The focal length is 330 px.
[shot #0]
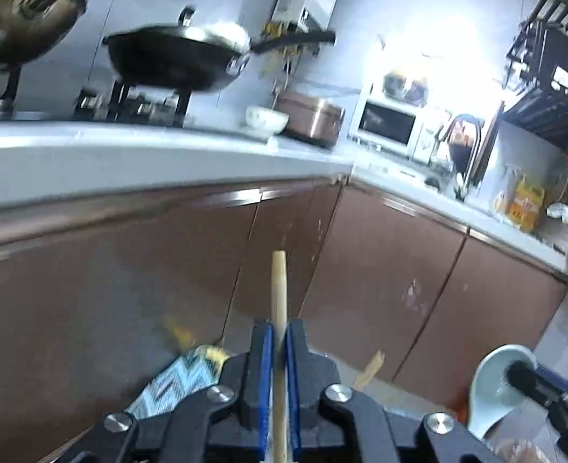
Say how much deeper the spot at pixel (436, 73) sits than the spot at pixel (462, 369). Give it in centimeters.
37.4 cm

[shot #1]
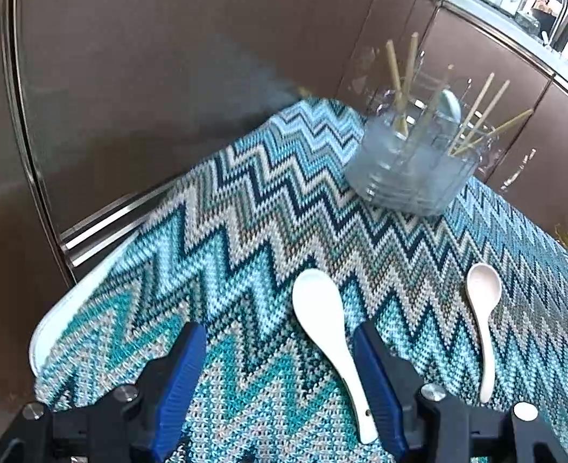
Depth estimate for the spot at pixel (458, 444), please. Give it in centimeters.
5.4 cm

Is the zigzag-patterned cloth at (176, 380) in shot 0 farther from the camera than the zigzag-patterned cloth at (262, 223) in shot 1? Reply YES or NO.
YES

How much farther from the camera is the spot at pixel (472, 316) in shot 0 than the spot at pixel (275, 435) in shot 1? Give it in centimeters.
80.2 cm

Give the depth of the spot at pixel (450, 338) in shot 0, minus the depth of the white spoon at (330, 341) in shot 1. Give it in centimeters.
79.7 cm

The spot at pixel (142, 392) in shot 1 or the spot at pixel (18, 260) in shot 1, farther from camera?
The spot at pixel (18, 260) in shot 1

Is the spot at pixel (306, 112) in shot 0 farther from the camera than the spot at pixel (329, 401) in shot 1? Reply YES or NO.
YES

